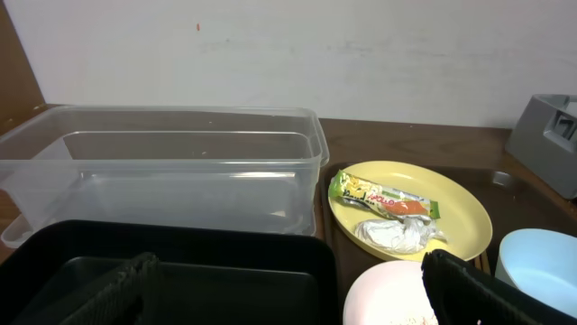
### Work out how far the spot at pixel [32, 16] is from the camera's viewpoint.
20.4 in

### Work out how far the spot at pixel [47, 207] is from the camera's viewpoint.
11.6 in

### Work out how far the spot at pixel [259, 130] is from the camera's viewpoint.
15.1 in

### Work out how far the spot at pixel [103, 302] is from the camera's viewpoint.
2.7 in

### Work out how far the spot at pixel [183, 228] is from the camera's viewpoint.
10.7 in

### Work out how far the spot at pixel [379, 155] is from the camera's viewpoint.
19.2 in

